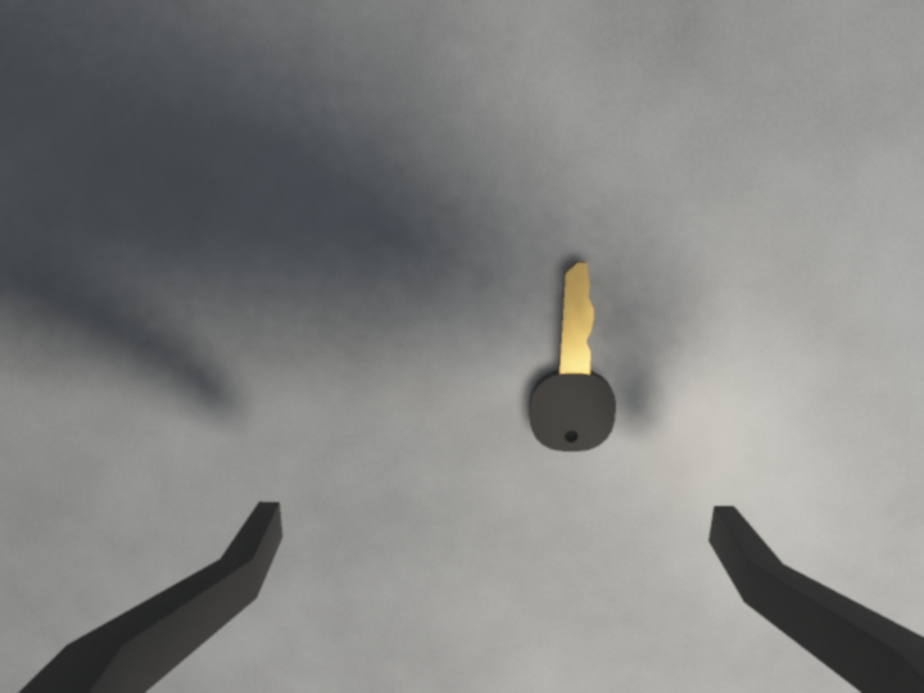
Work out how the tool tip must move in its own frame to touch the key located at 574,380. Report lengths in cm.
2.3 cm right / 2.7 cm up / 3.0 cm forward.
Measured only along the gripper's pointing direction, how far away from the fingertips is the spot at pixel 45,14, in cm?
3.7 cm.
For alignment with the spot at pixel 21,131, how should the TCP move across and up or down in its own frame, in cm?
12.3 cm left / 9.4 cm up.
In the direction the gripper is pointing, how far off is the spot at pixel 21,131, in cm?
3.7 cm.
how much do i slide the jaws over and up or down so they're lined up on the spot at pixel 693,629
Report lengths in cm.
6.8 cm right / 6.3 cm down.
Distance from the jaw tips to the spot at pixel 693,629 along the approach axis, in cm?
3.2 cm.
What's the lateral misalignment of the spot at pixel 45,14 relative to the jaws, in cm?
11.1 cm left.
